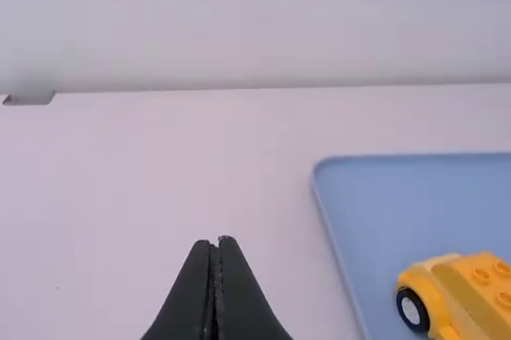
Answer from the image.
wrist-cam fingertip alignment to the black wheel (cm; count right and up as positive)	[+13.5, -17.0]
offset to the yellow car, gripper frame (cm; use signs: + is right and up and forward)	[+15.1, -13.3, +9.6]
the black wheel along-axis offset from the fingertips (cm)	12.1
